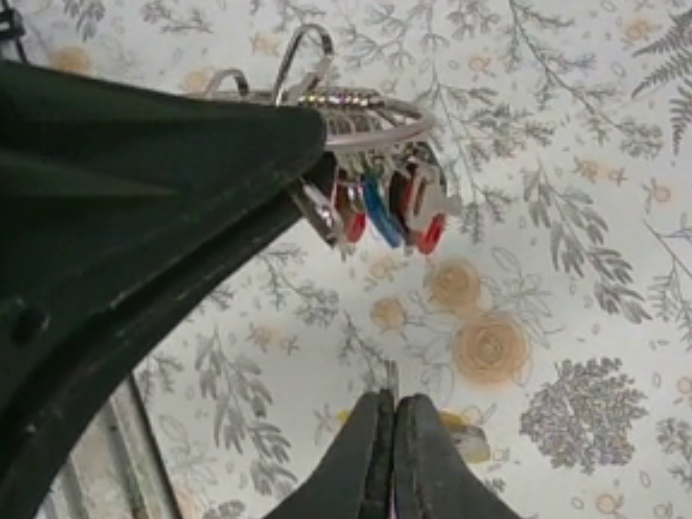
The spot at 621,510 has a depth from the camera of 44.4cm.
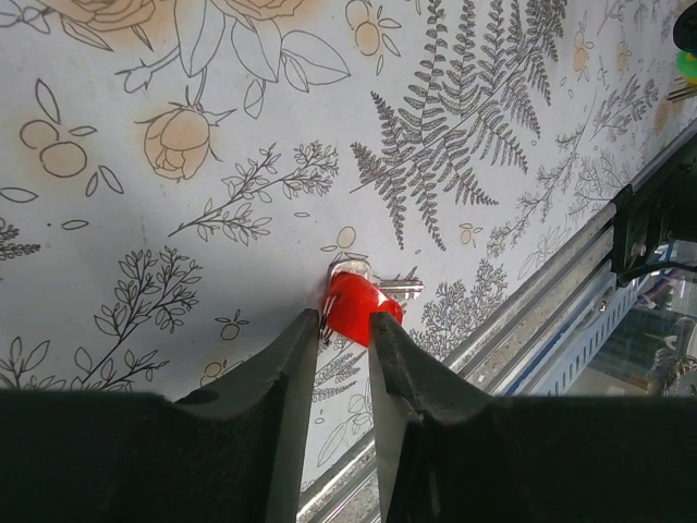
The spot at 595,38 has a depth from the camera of 23.5cm.
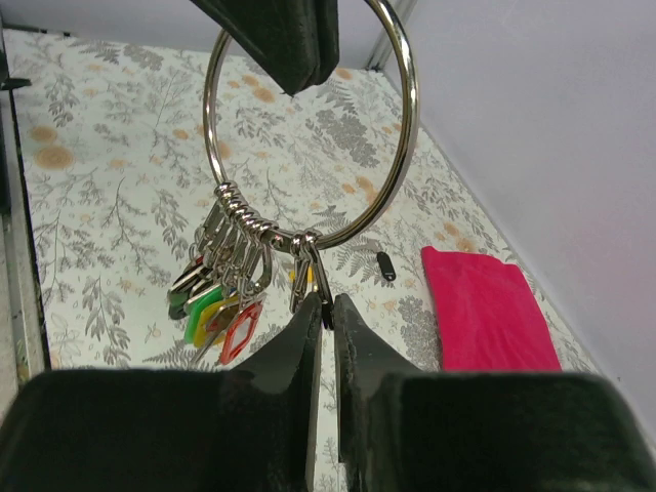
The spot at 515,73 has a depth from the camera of 71.0cm.
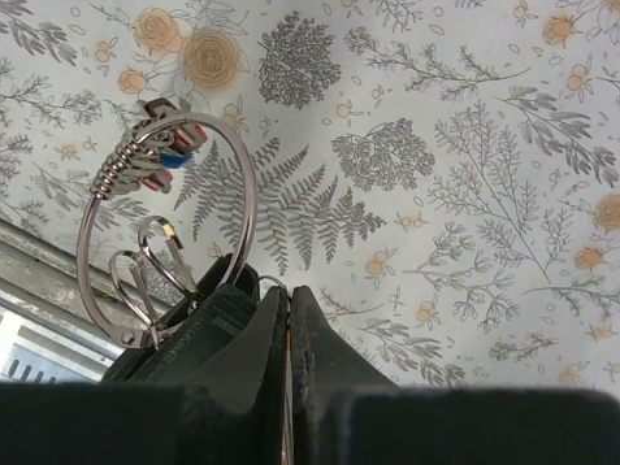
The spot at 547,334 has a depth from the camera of 42.0cm.
